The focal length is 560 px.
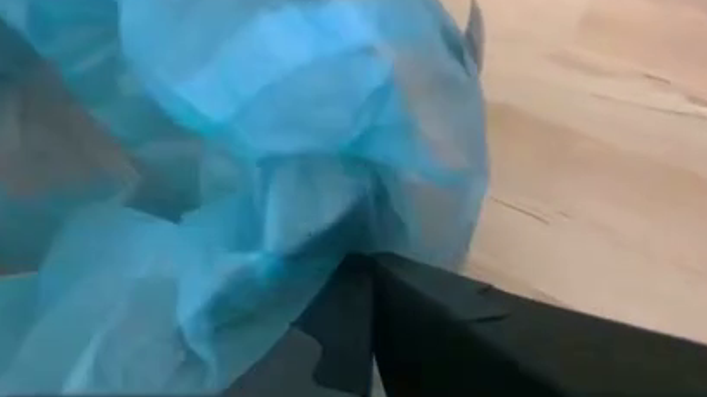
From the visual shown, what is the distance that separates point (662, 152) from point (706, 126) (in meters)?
0.03

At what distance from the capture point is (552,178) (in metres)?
0.32

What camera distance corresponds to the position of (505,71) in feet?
1.12

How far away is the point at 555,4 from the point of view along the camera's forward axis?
34.4cm

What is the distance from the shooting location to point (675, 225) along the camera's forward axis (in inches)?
11.48

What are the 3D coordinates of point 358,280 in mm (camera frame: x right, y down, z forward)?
(1, 13, 92)

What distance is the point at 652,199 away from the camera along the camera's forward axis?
29.8 centimetres

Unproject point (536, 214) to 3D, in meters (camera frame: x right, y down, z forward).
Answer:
(0.099, 0.009, 0.313)

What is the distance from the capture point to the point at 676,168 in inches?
11.74

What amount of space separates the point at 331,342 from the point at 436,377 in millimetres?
14

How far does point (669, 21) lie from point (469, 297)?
0.31 metres

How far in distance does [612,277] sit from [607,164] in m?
0.06

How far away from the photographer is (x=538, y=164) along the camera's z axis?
32.0cm

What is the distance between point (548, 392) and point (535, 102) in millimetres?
304

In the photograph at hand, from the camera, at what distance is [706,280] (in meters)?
0.28

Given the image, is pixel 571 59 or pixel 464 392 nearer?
pixel 464 392

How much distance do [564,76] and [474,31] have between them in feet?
0.21

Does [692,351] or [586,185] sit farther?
[586,185]

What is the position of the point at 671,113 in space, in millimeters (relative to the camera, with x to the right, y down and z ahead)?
(168, -46, 307)

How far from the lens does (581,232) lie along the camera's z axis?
0.997 ft

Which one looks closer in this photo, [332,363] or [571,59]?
[332,363]
